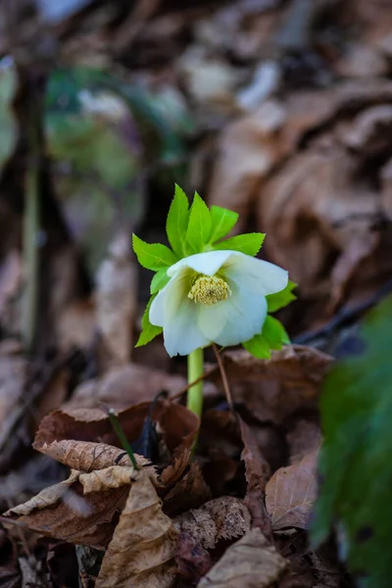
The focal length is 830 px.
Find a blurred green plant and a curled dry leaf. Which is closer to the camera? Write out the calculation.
Blurred green plant: at (108, 148), depth ≈ 48.0 cm
Curled dry leaf: at (101, 431), depth ≈ 31.8 cm
Depths: 31.8 < 48.0
Closer: curled dry leaf
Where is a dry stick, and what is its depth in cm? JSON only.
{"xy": [223, 377], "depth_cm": 31.1}
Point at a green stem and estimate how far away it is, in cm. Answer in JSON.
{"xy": [31, 253], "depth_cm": 48.5}
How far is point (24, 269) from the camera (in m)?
0.487
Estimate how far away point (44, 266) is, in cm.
49.5
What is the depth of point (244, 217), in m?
0.472
